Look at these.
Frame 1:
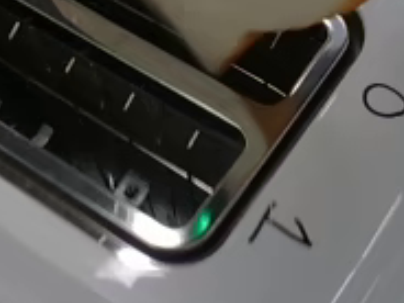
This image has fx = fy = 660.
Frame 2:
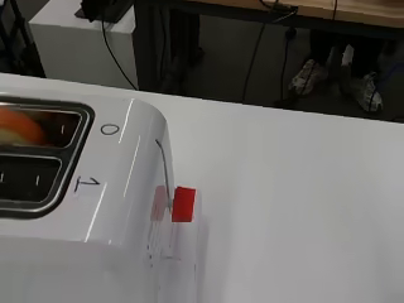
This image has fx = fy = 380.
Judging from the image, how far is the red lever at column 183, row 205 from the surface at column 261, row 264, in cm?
17.5cm
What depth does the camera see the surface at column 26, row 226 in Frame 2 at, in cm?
22.5cm
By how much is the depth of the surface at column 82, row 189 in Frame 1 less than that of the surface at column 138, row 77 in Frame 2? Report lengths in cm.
123.1cm
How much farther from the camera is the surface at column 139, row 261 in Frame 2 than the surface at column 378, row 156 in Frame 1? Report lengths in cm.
4.6cm
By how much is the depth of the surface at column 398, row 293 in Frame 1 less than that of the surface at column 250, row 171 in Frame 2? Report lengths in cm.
34.7cm
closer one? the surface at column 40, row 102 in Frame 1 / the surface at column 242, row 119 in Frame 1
The surface at column 242, row 119 in Frame 1
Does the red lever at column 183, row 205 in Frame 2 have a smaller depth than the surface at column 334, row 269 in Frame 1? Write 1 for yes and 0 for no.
0
